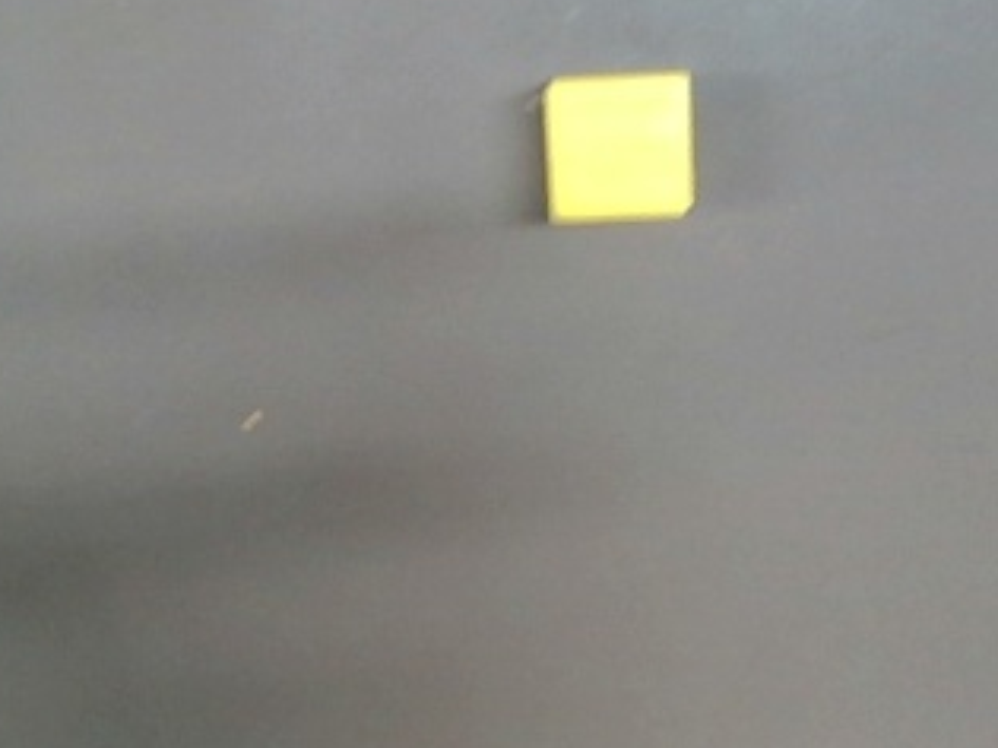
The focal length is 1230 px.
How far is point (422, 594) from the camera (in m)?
0.525
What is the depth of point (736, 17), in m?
0.473
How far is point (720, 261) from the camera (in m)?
0.494
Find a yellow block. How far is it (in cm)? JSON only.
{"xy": [619, 131], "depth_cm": 44.1}
